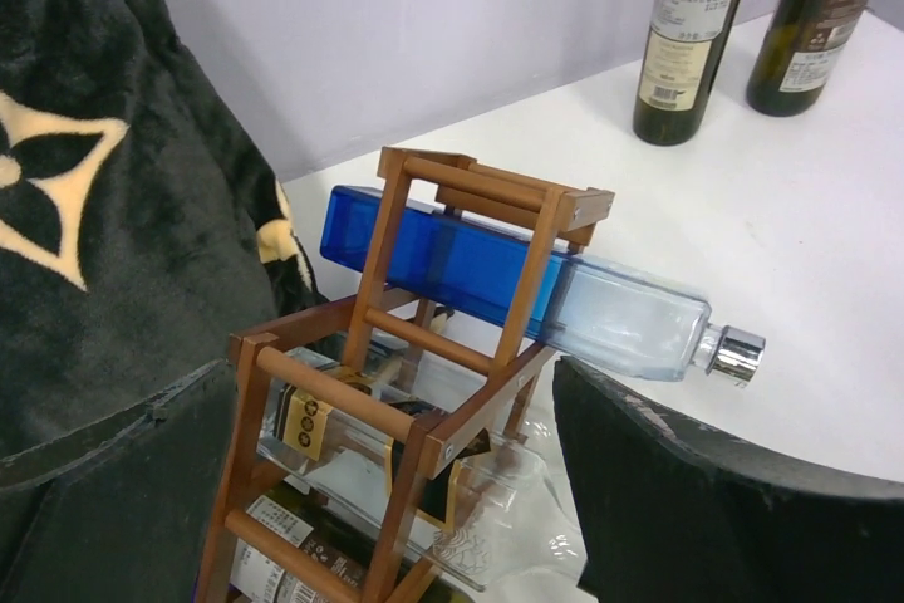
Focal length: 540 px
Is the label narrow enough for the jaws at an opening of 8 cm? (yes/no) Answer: Yes
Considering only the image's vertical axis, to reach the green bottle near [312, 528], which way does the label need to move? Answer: down
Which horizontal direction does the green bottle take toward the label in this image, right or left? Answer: right
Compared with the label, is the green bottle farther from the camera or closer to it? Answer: closer
